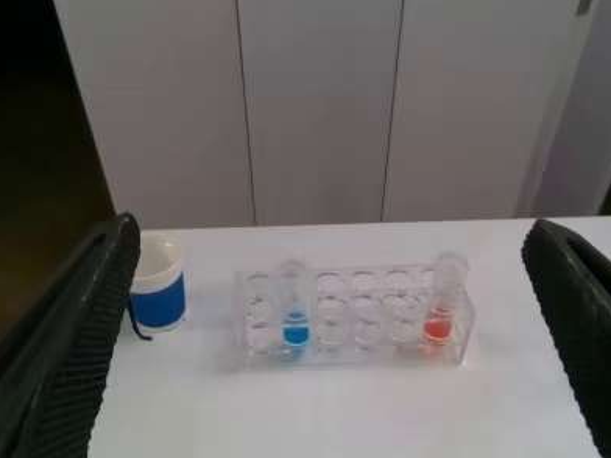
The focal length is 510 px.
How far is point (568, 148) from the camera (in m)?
1.32
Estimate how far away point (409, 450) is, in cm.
45.1
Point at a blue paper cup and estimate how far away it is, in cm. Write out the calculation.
Location: (159, 288)
Edge pixels: (158, 234), (158, 331)
Apparent size = 331 - 234 = 97 px
Actual size ≈ 10.8 cm
Depth = focal length · actual size / apparent size = 510 · 10.8 / 97 = 56.8 cm
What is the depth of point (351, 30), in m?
1.20
